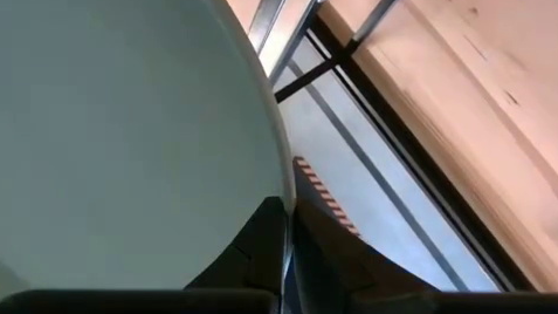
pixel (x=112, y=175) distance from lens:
14 cm
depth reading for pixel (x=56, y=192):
15 cm
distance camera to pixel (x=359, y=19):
38 cm
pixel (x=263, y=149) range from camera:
11 cm
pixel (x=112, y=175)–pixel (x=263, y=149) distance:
7 cm
